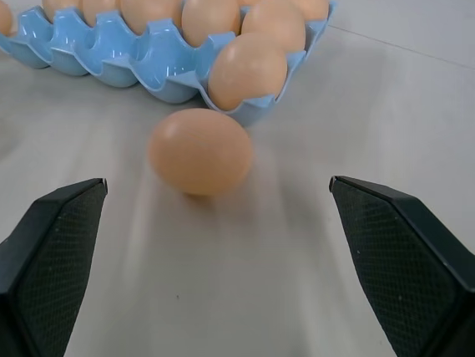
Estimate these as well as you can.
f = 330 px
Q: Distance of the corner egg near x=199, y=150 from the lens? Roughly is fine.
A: The distance from the camera to the corner egg near x=199, y=150 is 14 centimetres.
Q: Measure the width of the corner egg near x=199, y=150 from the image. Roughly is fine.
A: The width across the corner egg near x=199, y=150 works out to 5 centimetres.
